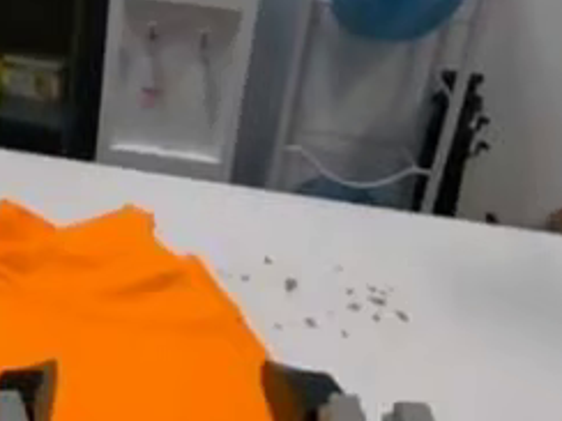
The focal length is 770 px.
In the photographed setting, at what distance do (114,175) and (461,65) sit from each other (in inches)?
44.09

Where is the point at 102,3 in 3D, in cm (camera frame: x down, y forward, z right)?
(-49.5, 177.3, -42.6)

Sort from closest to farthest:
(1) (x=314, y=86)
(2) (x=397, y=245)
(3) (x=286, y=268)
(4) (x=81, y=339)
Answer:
(4) (x=81, y=339) → (3) (x=286, y=268) → (2) (x=397, y=245) → (1) (x=314, y=86)

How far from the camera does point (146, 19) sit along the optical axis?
1.503m

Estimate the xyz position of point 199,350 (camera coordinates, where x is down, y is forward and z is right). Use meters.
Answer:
(0.075, 0.405, -0.044)

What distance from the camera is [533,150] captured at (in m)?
2.010

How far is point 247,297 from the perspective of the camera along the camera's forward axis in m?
0.471

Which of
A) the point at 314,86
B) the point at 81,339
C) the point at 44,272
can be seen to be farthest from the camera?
the point at 314,86

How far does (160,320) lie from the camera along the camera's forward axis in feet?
1.389

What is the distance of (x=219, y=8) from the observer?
4.900ft

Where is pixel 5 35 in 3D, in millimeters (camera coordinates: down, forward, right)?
(-450, 1858, -702)

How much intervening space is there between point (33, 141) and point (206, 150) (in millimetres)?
453

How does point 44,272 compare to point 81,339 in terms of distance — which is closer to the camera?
point 81,339

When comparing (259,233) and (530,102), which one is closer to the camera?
(259,233)

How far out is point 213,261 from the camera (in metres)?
0.506

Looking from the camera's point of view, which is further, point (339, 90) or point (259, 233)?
point (339, 90)

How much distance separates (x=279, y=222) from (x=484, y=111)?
1.490 m

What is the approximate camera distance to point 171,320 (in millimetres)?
425

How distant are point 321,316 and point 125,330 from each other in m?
0.122

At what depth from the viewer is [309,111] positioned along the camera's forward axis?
1958 millimetres

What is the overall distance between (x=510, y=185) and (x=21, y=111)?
1.215 metres

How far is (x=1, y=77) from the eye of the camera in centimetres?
177.5

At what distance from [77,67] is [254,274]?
123.2 cm
